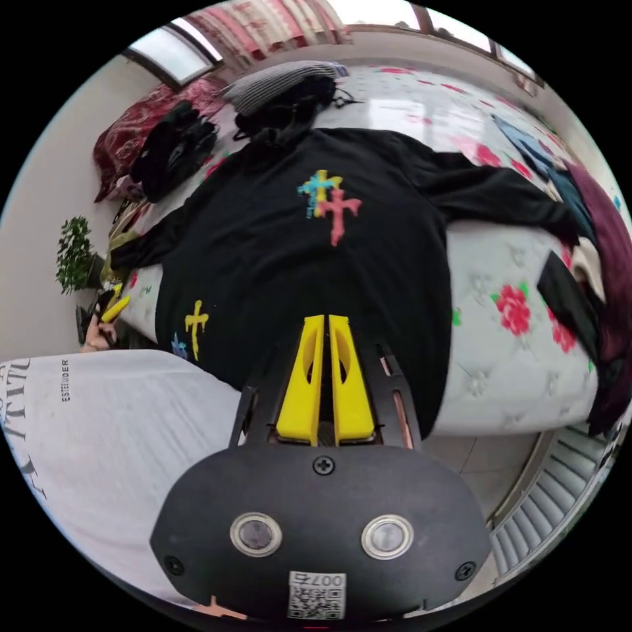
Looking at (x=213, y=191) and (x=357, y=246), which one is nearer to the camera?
(x=357, y=246)

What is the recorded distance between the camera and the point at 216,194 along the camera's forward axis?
0.416 m

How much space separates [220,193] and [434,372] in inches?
25.83

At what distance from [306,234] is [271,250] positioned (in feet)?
0.234

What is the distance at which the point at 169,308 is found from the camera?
395 mm

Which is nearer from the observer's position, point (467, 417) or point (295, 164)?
point (467, 417)

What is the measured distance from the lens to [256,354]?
0.302 m

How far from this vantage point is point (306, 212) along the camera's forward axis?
0.318 m

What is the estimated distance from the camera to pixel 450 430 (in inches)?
8.90

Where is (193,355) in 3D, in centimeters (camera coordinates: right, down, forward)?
(-27.3, 7.4, 35.3)

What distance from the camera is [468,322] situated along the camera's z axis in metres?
0.231

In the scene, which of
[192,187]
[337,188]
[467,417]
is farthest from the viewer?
[192,187]

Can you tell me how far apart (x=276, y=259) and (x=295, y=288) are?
0.072 m

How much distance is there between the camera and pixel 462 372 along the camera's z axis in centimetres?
22.2

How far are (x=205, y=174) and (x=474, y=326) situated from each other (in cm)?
96.9

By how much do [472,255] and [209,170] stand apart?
2.928 feet

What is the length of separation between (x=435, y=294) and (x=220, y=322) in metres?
0.380

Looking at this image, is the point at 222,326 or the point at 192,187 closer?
the point at 222,326

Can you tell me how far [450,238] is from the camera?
0.828 feet

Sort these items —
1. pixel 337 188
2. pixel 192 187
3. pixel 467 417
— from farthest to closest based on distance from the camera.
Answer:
pixel 192 187 > pixel 337 188 > pixel 467 417

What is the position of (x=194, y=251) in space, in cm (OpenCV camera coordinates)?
(-31.2, -17.9, 39.4)

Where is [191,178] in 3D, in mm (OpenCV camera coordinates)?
(-552, -630, 552)

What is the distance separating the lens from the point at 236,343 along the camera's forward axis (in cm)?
31.6
